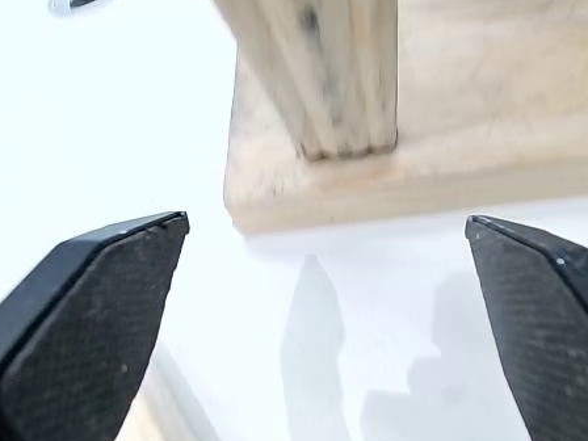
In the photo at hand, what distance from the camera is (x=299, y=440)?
13.1 centimetres

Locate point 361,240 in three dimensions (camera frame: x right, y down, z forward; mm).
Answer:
(28, 8, 160)

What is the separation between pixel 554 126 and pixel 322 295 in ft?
0.36

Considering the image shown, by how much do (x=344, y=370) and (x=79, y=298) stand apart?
97 millimetres

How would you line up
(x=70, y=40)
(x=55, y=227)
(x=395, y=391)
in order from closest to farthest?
(x=395, y=391), (x=55, y=227), (x=70, y=40)

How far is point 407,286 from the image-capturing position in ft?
0.48

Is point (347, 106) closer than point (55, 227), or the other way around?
point (347, 106)

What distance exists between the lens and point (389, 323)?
0.464 ft

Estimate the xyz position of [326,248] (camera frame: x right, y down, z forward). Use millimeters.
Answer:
(13, 11, 162)

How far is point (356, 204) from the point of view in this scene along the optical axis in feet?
0.51

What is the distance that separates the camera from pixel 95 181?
21.8 cm

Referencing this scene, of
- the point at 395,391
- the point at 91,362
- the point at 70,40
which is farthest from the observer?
the point at 70,40

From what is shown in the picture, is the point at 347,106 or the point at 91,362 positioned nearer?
the point at 91,362

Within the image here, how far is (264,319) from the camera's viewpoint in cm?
15.4

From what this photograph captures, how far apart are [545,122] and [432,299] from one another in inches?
3.18

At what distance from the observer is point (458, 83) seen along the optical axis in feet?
0.53

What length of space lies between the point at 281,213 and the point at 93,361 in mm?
101

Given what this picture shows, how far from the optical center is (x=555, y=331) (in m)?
0.06

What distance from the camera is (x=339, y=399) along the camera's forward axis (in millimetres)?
134

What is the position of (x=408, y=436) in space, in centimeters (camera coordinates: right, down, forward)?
(3.6, 6.7, 12.4)

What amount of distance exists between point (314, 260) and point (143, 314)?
0.09m
